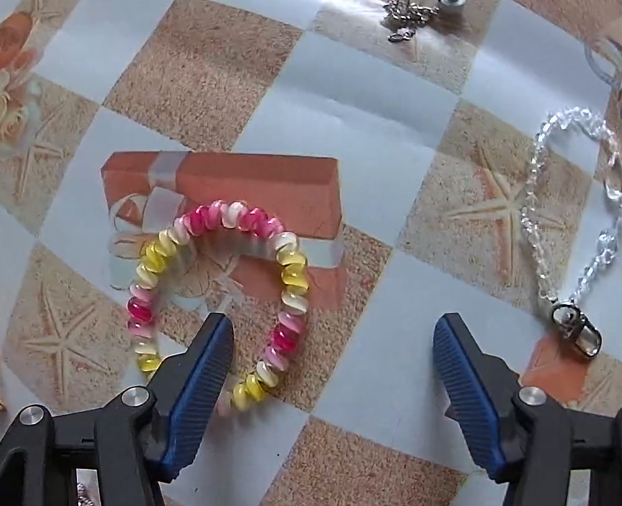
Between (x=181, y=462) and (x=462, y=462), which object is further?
(x=462, y=462)

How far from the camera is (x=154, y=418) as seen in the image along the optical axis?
0.240 feet

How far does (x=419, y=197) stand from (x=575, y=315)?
0.244ft

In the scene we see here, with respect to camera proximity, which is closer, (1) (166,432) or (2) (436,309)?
(1) (166,432)

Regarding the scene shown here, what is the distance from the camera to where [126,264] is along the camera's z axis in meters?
0.131

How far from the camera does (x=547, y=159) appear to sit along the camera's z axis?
123mm

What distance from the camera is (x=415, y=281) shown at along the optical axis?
124 mm

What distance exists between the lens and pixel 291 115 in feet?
0.428

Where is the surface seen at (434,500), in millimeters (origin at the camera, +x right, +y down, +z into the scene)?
(45, 94, 117)

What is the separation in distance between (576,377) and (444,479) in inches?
2.51

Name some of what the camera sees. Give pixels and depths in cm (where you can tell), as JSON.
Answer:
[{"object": "silver charm", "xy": [411, 9], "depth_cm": 12.9}, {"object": "crystal chain", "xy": [572, 223]}]

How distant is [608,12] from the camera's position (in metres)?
0.119

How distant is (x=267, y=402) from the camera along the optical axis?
0.124 m

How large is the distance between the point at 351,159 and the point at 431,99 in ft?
0.128

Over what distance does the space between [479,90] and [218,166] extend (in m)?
0.102

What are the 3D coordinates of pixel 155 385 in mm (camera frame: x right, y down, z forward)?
(-37, 32, 82)

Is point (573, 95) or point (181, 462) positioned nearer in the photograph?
point (181, 462)

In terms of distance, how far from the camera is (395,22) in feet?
0.427
